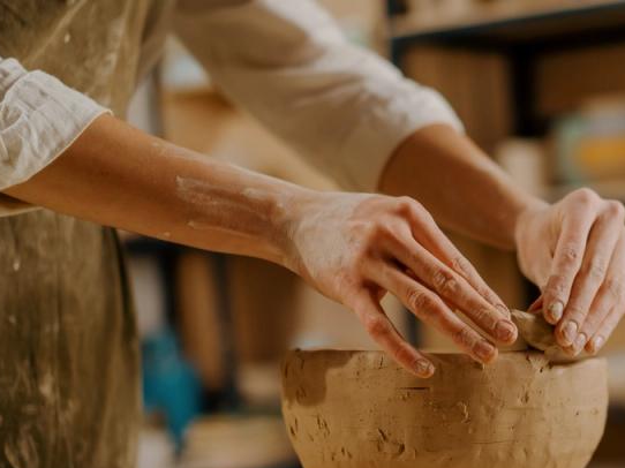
**Find the depth of the teal object on shelf at (170,383).
a. 9 feet
b. 5 feet
c. 17 feet**
a. 9 feet

**the point at (339,156) vs the clay bowl, which is further away
a. the point at (339,156)
b. the clay bowl**
a. the point at (339,156)

**Estimate how far from the lens the point at (491,324) is.
a. 4 feet
b. 2 feet**
a. 4 feet

**Given the point at (420,140) and the point at (263,213), return the one closer to the camera.
a. the point at (263,213)
b. the point at (420,140)**
a. the point at (263,213)

**Could you tell me how far apart the clay bowl at (442,437) and the teal object on shelf at (170,383) really are?
a. 8 feet
b. 2 feet
c. 5 feet
d. 3 feet**
c. 5 feet

**Length of the straight line joining the point at (420,140) and the point at (491,324)?**
1 foot

